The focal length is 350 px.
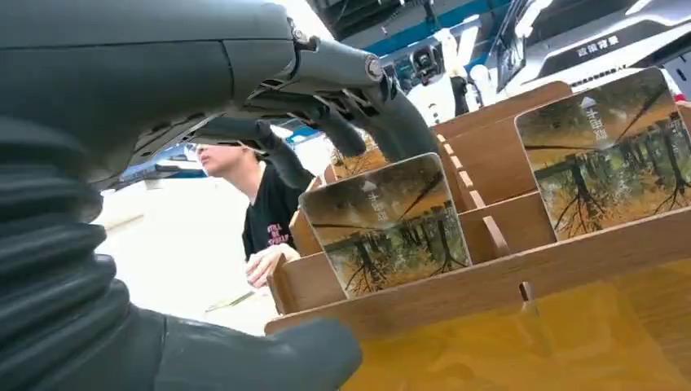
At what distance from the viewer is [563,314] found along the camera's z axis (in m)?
0.102

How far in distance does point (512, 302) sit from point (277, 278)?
94mm

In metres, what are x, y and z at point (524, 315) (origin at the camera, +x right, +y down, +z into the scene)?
(0.052, 0.036, 0.105)

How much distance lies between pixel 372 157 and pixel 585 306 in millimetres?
150

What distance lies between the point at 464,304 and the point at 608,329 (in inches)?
1.55

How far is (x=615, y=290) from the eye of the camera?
99mm

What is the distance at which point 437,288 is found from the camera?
4.35 inches

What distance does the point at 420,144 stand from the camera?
13.5 cm

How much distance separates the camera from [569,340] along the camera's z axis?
0.100 meters

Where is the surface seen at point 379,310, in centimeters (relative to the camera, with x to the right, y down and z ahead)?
(0.9, 3.8, 11.7)

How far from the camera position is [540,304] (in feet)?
0.343

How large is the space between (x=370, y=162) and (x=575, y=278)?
14.5 centimetres

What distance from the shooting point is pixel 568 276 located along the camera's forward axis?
0.102m

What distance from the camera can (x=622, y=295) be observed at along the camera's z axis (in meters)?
0.098

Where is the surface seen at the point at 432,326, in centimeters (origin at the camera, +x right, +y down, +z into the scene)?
(2.6, 4.2, 11.4)

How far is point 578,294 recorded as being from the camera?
0.102 m
